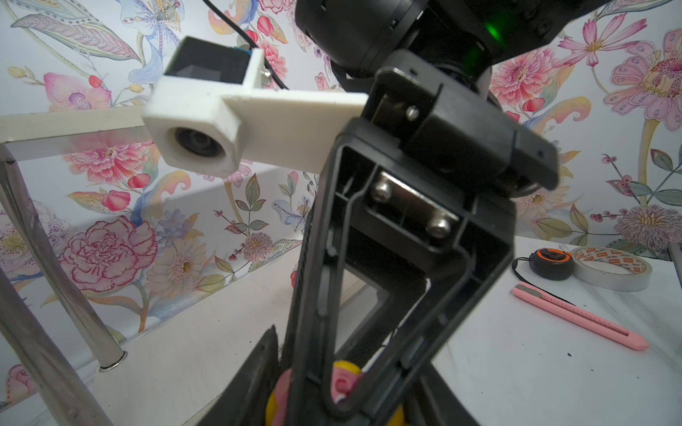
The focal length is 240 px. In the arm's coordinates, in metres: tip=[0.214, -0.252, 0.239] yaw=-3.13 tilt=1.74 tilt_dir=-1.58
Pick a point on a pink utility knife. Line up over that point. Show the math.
Pink utility knife: pixel (579, 316)
Spot straight below the gripper: below the picture
Error right in the picture ≈ 0.315 m
Error up in the picture ≈ 0.203 m
Picture right, in the arm's axes = (cos(yaw), sin(yaw)) = (cos(-3.13), sin(-3.13)) = (-1.000, -0.012)
Picture up, in the arm's axes = (-sin(yaw), cos(yaw)) = (0.012, -1.000)
Move = error right * picture right + error up * picture up = 0.315 * (-1.000, -0.012) + 0.203 * (0.012, -1.000) = (-0.313, -0.207) m
Target = tip + move = (0.214, -0.252) + (-0.313, -0.207) = (-0.099, -0.459) m
Distance to move = sqrt((-0.313)^2 + (-0.207)^2) = 0.375 m
Already lined up (within 0.02 m)? 0.375 >= 0.02, so no
